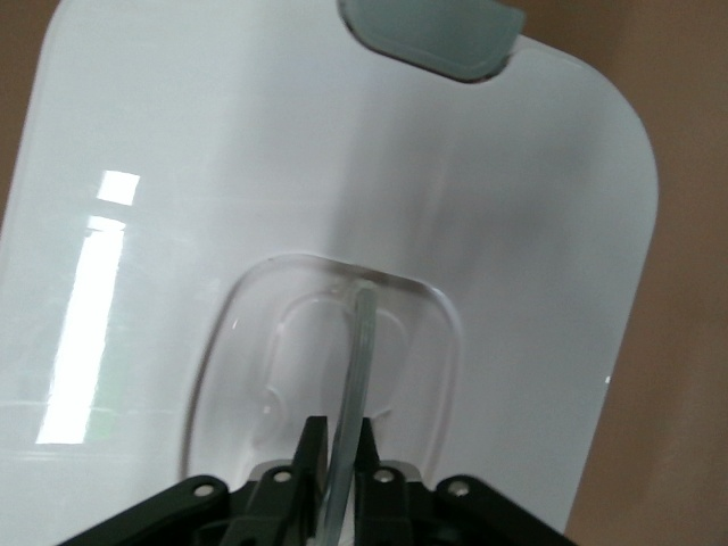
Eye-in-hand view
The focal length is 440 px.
Q1. Between the lid at pixel [229, 171] and the spot at pixel [705, 149], how far is it in meters? Return JSON.
A1. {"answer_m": 0.375}

Q2. Please tell me the depth of the lid at pixel [229, 171] as seen from the camera. I need it in meters. Return JSON.
A2. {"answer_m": 0.166}

Q3. The spot at pixel [496, 195]: how much farther than the spot at pixel [19, 422] in meters? Return JSON.
A3. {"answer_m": 0.042}

Q4. Tell me which of the spot at pixel [383, 433] and the spot at pixel [52, 465] is more distant from the lens. Return JSON.
A4. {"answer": "spot at pixel [383, 433]"}

